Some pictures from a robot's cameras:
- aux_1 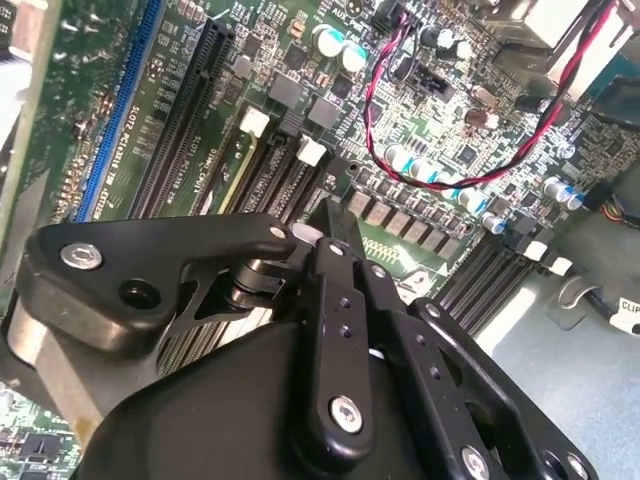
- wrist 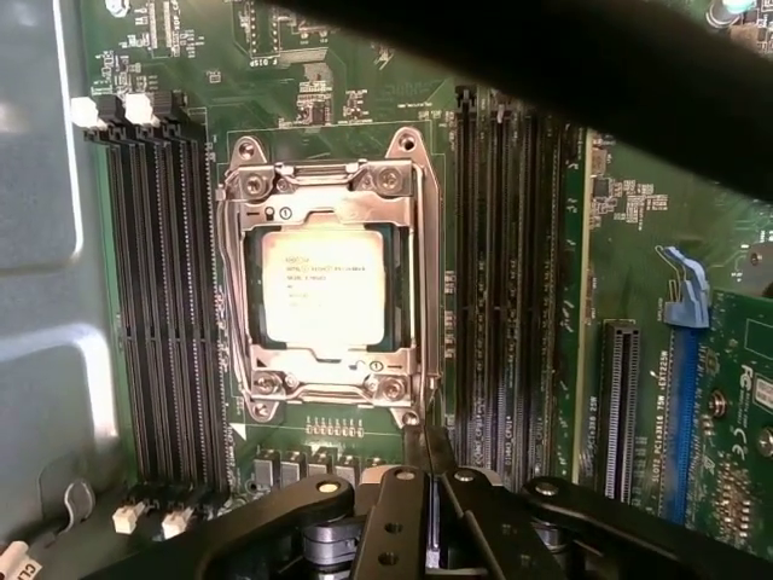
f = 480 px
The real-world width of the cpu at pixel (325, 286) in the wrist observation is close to 1.7 inches.
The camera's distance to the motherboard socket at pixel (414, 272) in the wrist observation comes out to 6.1 inches.
